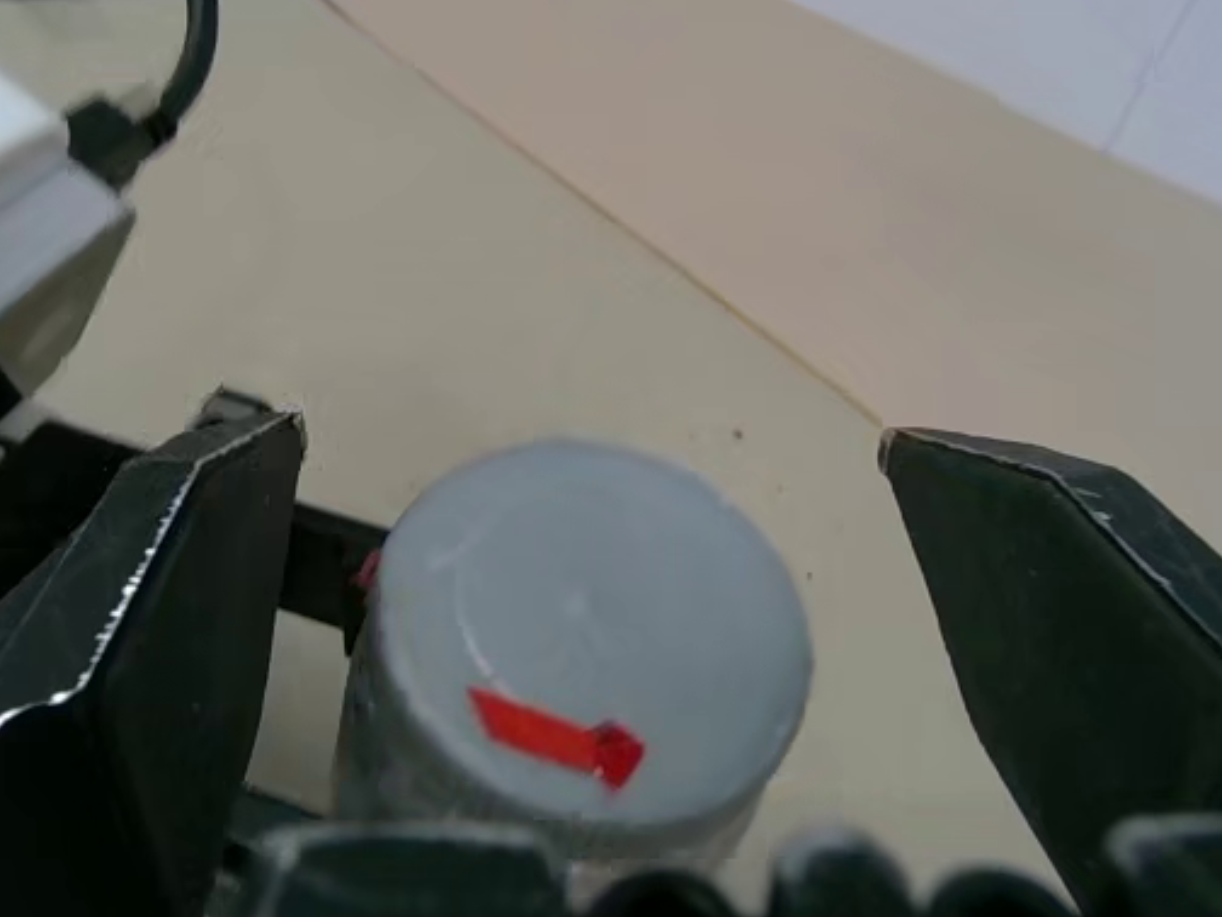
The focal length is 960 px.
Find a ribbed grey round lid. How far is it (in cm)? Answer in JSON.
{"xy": [583, 646], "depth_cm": 9.2}
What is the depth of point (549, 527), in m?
0.10
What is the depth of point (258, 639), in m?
0.09
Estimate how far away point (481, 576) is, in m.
0.10
